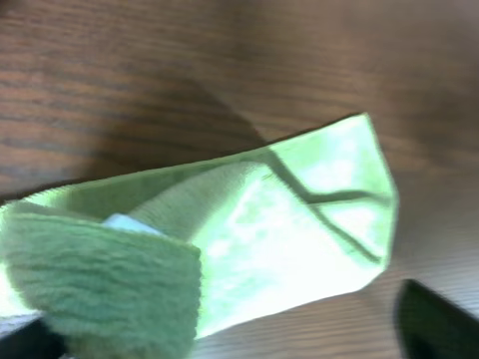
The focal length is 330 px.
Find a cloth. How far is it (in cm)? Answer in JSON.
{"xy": [269, 217], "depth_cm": 23.1}
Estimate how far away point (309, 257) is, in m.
0.25
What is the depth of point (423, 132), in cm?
30.7
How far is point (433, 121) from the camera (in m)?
0.31
